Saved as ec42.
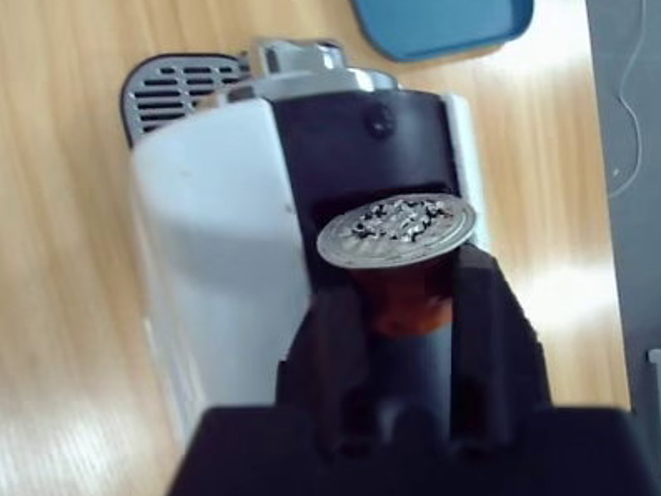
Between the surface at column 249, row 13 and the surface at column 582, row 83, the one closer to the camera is the surface at column 249, row 13.
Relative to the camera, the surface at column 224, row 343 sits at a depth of 12.8 cm.
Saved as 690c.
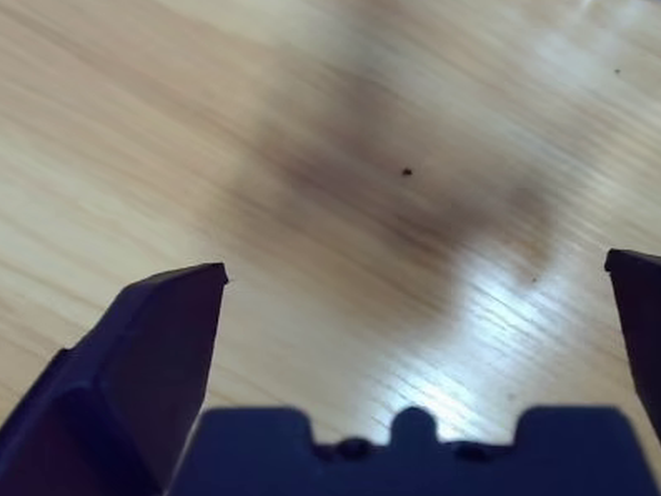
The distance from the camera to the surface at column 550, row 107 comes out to 15.9 cm.
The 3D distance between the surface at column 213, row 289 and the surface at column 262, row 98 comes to 8.5 cm.
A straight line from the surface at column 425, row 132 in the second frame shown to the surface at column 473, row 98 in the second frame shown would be 1.9 cm long.
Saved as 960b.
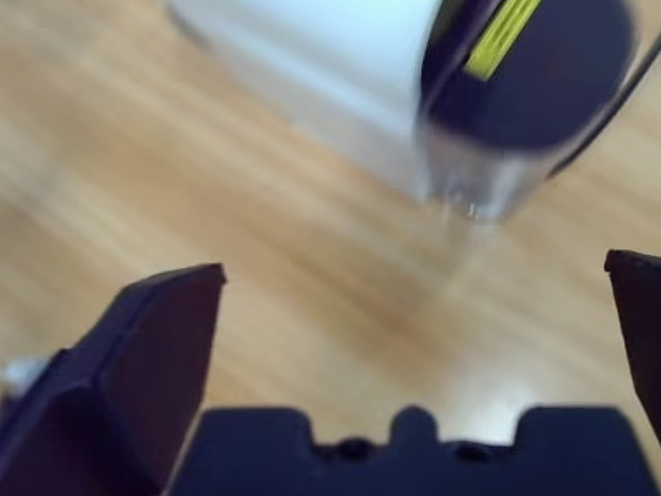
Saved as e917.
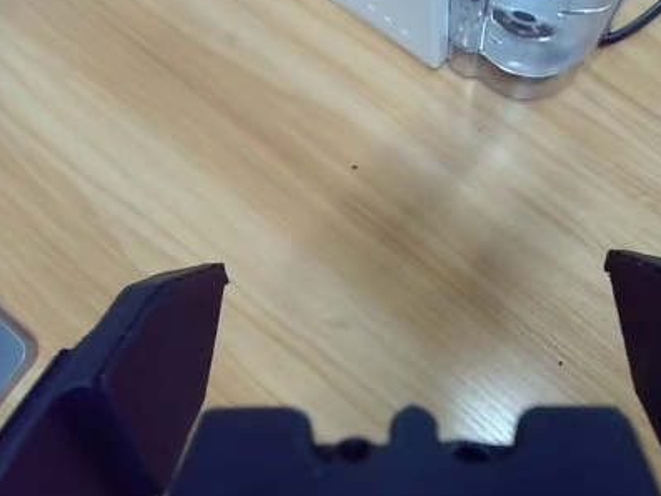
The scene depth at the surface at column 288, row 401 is 27.6 cm.
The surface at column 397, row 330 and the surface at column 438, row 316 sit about 2.4 cm from each other.
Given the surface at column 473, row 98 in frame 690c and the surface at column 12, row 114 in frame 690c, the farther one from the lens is the surface at column 12, row 114 in frame 690c.
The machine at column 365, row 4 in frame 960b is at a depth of 19.8 cm.
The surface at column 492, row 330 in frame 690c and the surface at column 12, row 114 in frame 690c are 18.6 cm apart.
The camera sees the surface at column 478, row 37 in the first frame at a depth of 40.7 cm.
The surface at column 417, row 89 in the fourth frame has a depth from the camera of 29.6 cm.
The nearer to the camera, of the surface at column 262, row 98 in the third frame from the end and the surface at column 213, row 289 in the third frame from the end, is the surface at column 213, row 289 in the third frame from the end.
